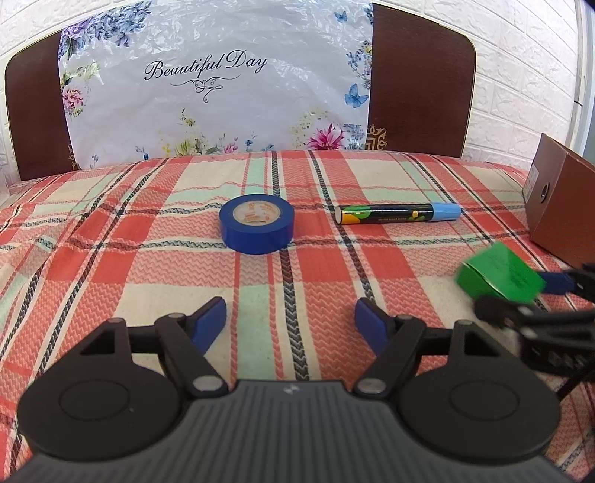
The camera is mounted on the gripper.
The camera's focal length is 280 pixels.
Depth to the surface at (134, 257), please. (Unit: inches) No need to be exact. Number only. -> 7
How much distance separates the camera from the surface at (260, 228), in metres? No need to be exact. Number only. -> 0.19
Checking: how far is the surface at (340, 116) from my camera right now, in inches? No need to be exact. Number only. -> 15
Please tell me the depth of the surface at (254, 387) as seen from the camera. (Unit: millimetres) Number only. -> 60
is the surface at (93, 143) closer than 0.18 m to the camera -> no
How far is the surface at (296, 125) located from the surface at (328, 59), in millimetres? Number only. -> 110
